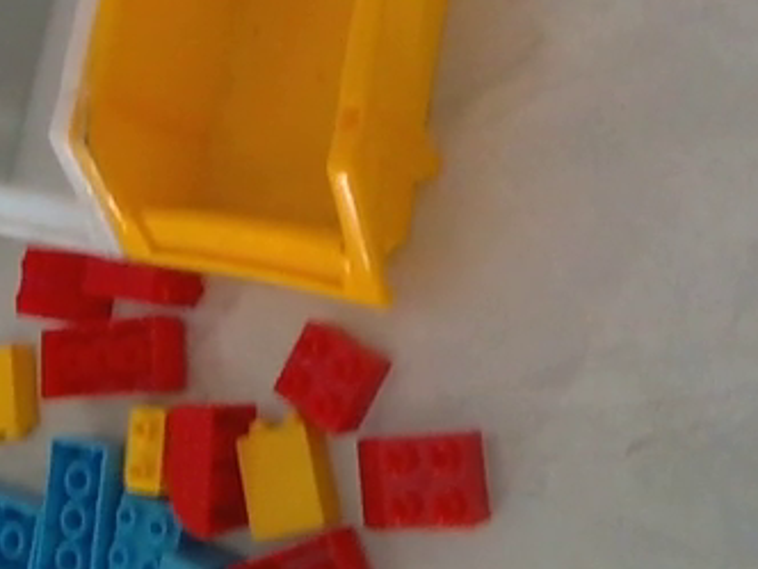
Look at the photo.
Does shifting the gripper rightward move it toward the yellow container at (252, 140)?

no

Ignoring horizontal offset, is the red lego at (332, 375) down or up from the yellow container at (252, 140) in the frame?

down

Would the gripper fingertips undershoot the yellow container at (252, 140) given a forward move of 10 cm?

yes

